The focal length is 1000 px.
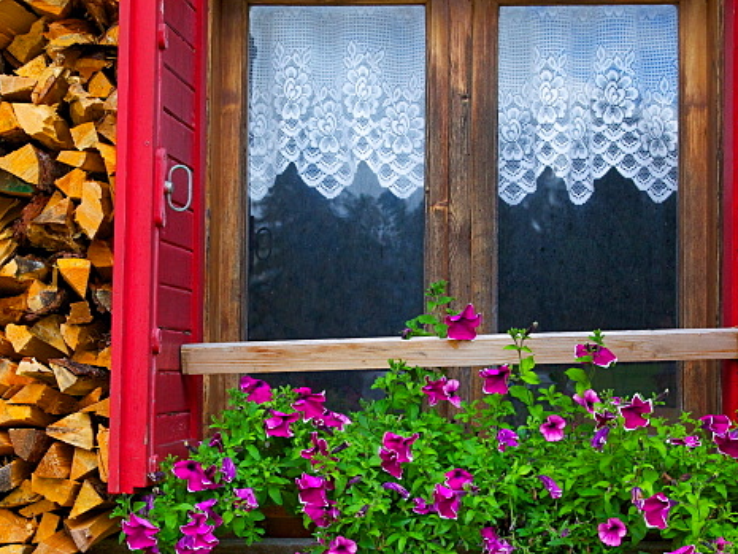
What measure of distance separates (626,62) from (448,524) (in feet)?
5.24

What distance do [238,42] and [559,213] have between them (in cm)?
114

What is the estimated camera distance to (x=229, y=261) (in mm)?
3115

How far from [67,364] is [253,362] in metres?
0.49

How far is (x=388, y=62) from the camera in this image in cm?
321

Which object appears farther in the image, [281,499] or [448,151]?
[448,151]

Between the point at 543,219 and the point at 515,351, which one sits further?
the point at 543,219

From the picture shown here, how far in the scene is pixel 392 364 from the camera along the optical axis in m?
2.64

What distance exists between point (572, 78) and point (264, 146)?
3.24 ft

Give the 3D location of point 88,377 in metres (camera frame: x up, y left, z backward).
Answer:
(-0.27, 0.74, -2.63)

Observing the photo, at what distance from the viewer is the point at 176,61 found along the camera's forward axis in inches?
111

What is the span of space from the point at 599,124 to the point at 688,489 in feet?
4.10

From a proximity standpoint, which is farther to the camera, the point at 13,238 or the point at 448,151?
the point at 448,151

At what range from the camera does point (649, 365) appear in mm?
3054

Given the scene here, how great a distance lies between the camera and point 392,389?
268cm

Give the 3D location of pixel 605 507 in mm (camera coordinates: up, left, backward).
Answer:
(-567, -582, -2449)

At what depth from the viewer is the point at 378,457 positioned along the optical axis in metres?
2.45

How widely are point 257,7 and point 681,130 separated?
1.39 metres

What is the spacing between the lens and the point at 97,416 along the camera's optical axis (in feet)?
8.58

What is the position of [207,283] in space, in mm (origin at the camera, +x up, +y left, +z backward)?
(-21, 497, -3077)

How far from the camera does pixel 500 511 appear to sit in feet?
8.02
